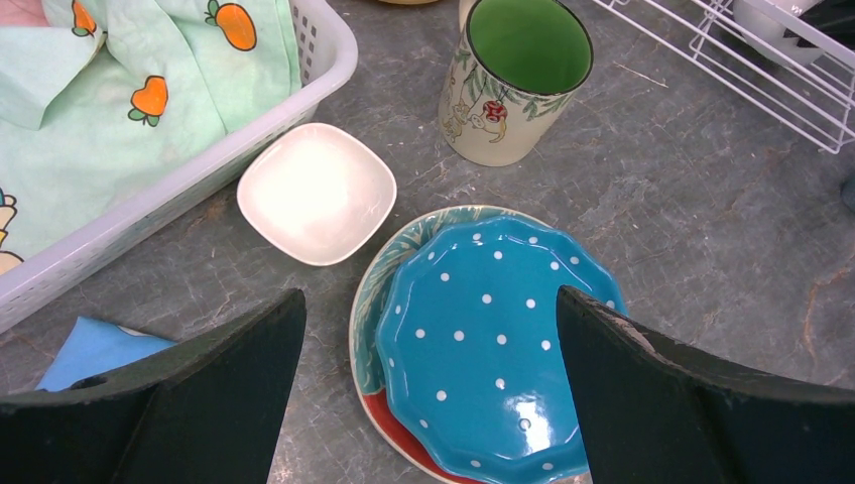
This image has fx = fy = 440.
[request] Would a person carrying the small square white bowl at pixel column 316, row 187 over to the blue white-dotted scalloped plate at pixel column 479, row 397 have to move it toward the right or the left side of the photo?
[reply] Right.
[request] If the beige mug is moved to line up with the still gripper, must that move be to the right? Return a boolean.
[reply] False
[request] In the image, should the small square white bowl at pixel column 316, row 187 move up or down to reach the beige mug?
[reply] Up.
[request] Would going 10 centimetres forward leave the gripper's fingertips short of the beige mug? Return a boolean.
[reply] True
